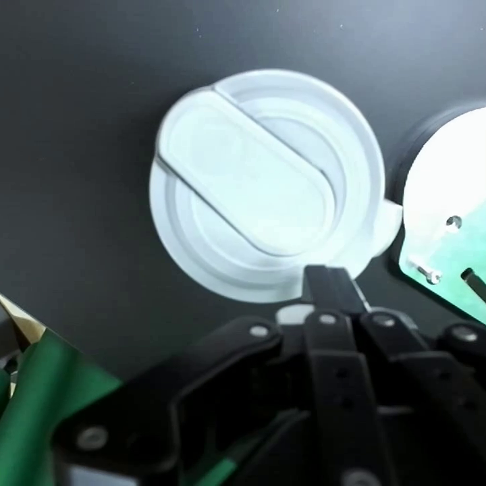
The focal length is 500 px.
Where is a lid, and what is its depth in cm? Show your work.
Position in the image: (267, 203)
Edge pixels: (155, 225), (377, 146)
Size in the image = √((377 − 155)² + (225 − 146)²) = 236 px
True size ≈ 8.6 cm
Depth = focal length × true size ÷ size in the image = 500 × 8.6 ÷ 236 = 18.2 cm
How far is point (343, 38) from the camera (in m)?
0.39
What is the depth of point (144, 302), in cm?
43.8
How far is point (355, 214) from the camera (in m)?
0.19
